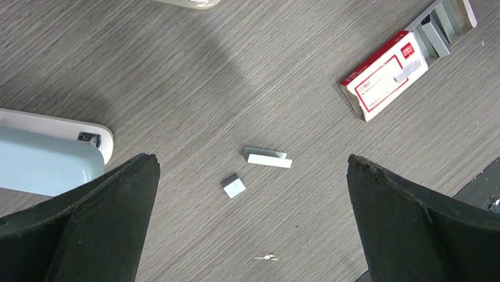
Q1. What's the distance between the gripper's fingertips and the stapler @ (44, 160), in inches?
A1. 4.2 inches.

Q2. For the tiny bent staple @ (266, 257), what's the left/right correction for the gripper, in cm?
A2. 1.1 centimeters to the right.

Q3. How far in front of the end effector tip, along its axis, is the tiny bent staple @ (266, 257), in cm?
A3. 1.1 centimeters.

